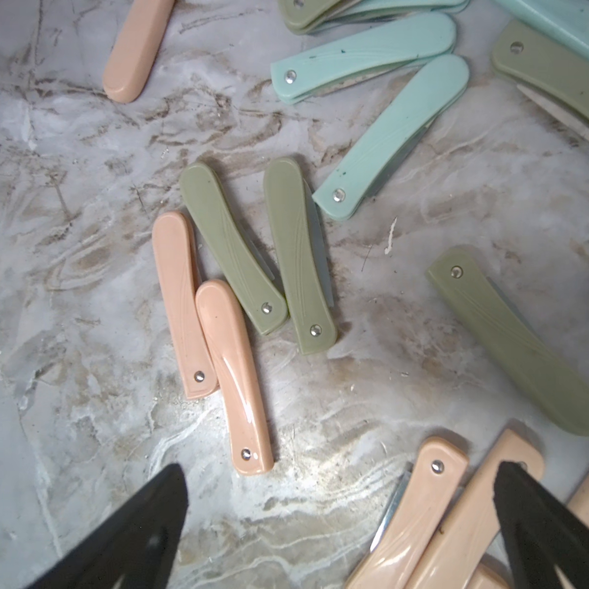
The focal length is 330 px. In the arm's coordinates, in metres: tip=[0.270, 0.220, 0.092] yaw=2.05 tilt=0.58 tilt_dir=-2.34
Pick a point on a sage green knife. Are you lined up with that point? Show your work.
Sage green knife: pixel (541, 373)
Where the gripper would land: (374, 410)
Gap right in the picture ≈ 0.076 m
Gap up in the picture ≈ 0.023 m
Picture right, in the arm's axes = (cos(yaw), sin(yaw)) = (cos(2.05), sin(2.05)) = (-0.461, 0.887)
Picture up, in the arm's axes = (-sin(yaw), cos(yaw)) = (-0.887, -0.461)
Move = gap right × picture right + gap up × picture up = 0.076 × (-0.461, 0.887) + 0.023 × (-0.887, -0.461) = (-0.055, 0.057) m
New position = tip + move = (0.270, 0.220) + (-0.055, 0.057) = (0.215, 0.277) m
Length of the move = √((-0.055)² + 0.057²) = 0.079 m
Lined up (within 0.02 m)? 0.079 ≥ 0.02, so no
